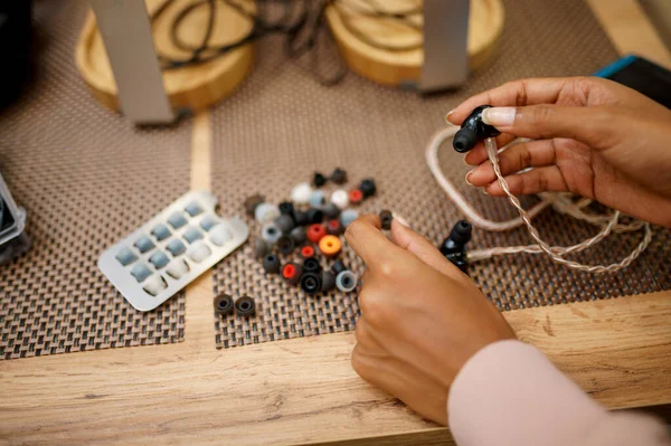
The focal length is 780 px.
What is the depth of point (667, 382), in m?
0.438
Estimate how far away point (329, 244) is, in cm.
50.3
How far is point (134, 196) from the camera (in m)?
0.540
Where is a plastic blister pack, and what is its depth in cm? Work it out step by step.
Pixel: (171, 250)
Edge pixels: (114, 285), (234, 217)
Size in pixels = sqrt((234 - 114)^2 + (285 - 217)^2) = 138 px
Real size ≈ 8.9 cm
Distance = focal length * real size / size in pixels = 780 * 8.9 / 138 = 50.3 cm
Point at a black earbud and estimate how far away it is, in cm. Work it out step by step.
Pixel: (457, 245)
Edge pixels: (454, 265), (461, 220)
Size in pixels = sqrt((461 - 454)^2 + (265 - 220)^2) = 46 px
Real size ≈ 2.8 cm
Distance = focal length * real size / size in pixels = 780 * 2.8 / 46 = 47.5 cm
